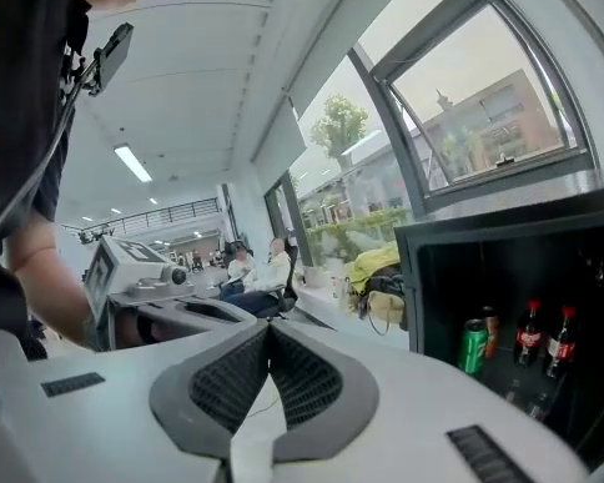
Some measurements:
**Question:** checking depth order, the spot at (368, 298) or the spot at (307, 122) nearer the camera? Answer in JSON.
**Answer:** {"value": "spot at (368, 298)"}

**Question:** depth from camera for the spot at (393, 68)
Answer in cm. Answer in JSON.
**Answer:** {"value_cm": 82.7}

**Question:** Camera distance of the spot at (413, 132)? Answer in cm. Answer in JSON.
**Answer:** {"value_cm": 94.8}

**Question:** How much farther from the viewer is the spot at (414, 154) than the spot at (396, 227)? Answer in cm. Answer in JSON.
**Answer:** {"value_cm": 64.0}

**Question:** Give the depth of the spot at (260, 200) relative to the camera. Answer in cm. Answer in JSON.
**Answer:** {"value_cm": 318.0}

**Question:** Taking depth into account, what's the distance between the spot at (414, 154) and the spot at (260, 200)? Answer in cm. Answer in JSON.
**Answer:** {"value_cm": 263.0}

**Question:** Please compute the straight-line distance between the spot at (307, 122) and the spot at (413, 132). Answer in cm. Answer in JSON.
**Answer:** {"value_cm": 111.5}

